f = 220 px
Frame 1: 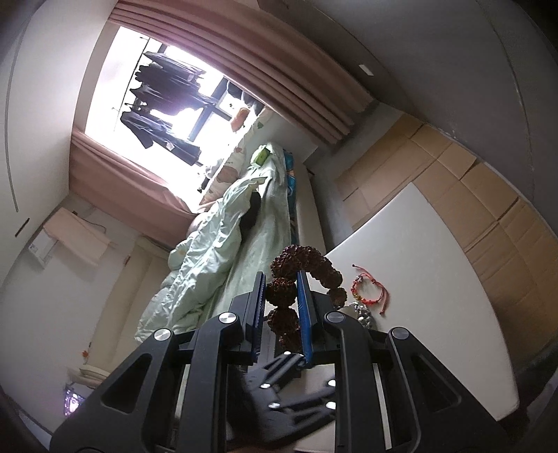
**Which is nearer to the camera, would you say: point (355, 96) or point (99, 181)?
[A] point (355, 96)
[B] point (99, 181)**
A

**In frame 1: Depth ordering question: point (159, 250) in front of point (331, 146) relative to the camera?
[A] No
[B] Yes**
A

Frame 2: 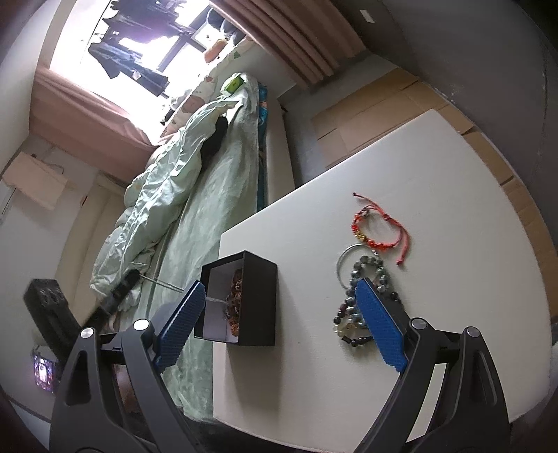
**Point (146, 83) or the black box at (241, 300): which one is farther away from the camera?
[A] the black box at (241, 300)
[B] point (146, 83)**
B

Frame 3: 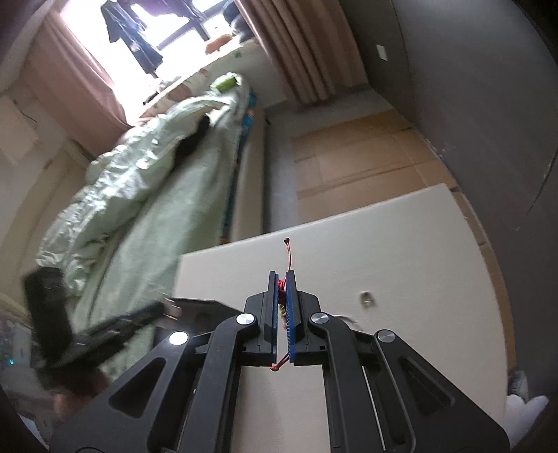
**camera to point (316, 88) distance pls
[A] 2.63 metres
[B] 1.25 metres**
B

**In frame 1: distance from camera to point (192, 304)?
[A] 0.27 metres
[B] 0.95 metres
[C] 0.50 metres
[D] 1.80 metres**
B

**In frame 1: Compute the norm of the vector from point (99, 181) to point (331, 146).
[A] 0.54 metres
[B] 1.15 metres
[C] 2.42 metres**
C

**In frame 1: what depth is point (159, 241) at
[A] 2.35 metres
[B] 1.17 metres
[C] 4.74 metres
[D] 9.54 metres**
A

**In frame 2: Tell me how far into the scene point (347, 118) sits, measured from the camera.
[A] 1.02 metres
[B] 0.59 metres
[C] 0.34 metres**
A

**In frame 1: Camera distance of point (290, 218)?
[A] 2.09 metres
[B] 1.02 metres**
B

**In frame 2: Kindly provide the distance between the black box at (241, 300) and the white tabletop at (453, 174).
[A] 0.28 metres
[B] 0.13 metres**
A

